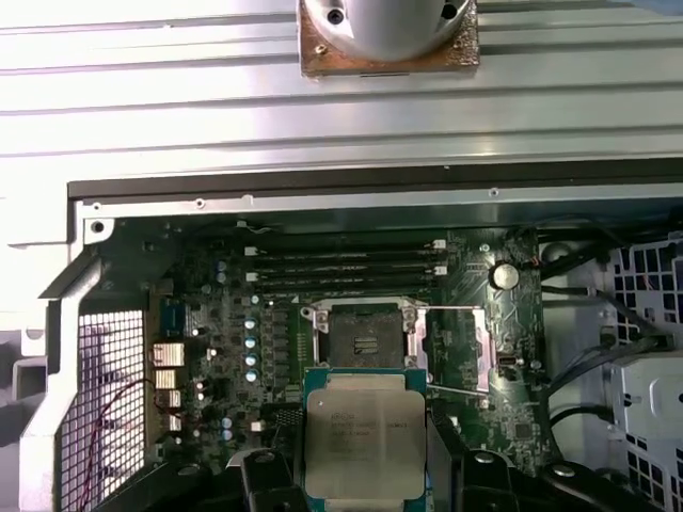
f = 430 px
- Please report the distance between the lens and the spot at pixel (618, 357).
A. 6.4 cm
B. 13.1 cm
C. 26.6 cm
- C
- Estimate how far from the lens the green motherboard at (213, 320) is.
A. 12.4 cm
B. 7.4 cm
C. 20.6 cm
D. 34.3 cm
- D
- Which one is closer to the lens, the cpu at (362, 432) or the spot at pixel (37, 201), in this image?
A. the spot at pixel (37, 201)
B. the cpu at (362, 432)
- B
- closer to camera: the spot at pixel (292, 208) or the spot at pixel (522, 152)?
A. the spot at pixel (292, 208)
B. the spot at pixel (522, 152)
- A
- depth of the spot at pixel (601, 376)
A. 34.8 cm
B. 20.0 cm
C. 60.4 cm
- A
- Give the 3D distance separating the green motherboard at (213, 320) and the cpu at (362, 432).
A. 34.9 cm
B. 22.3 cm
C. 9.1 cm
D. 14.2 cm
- B
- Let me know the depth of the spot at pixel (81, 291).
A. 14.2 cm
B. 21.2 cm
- B
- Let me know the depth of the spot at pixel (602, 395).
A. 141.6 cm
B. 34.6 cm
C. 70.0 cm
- B
